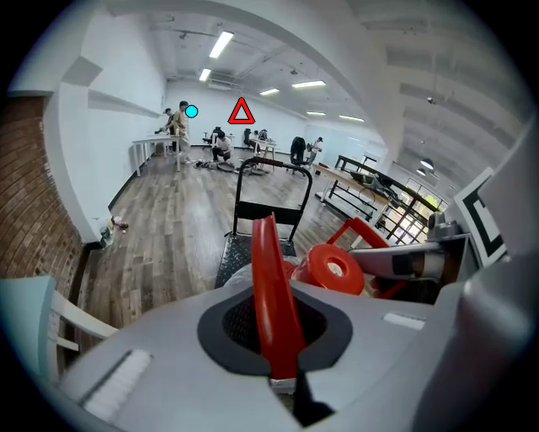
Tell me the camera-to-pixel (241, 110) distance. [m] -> 4.77 metres from the camera.
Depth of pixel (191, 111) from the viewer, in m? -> Pixel (191, 111) sits about 3.90 metres away.
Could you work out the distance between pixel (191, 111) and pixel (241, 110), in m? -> Around 2.24 metres.
